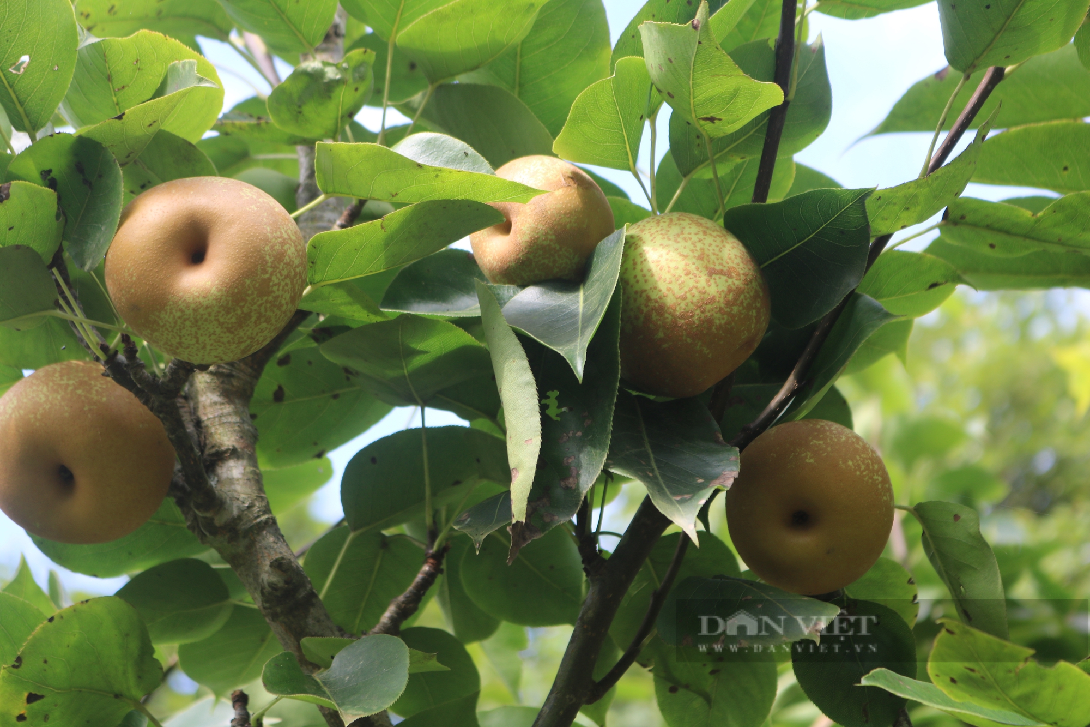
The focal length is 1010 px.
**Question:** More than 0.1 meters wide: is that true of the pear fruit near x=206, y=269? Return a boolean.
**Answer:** False

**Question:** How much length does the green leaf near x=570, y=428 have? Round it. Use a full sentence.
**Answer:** The physical length of the green leaf near x=570, y=428 comes to roughly 0.10 meters.

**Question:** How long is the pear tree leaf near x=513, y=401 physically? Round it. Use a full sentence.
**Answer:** End to end, the pear tree leaf near x=513, y=401 spans about 0.09 meters.

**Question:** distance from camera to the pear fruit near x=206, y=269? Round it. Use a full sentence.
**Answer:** The pear fruit near x=206, y=269 has a depth from the camera of 0.39 meters.

